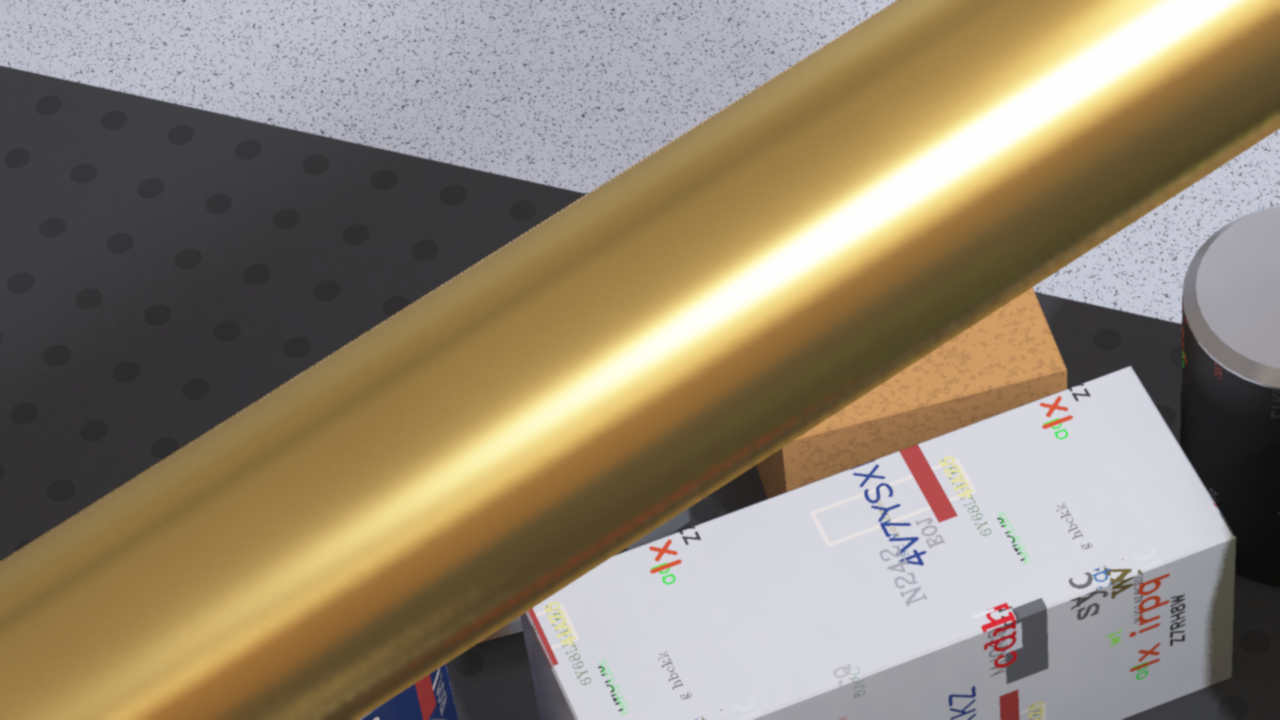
Q: Find the real distance, not the image one, between the spot at (856, 611) and the spot at (139, 22). I need it in metres. Round it. Tell me briefly.
A: My estimate is 1.3 m.
Q: Please determine how far apart the spot at (379, 716) and the spot at (458, 65) are. I need it in metres. Round it. Tell me briefly.
A: That's roughly 1.3 m.
Q: Quick sanity check: the spot at (856, 611) more than 3 m out from the camera? Return a boolean.
A: false
Q: Distance of the spot at (993, 476) relative to the spot at (184, 433)? I need it in metres. Round it. Tell me briefly.
A: Close to 0.3 m.
Q: The spot at (379, 716) — depth? I need it in metres. Round it. Tell me briefly.
A: Somewhere near 1.3 m.
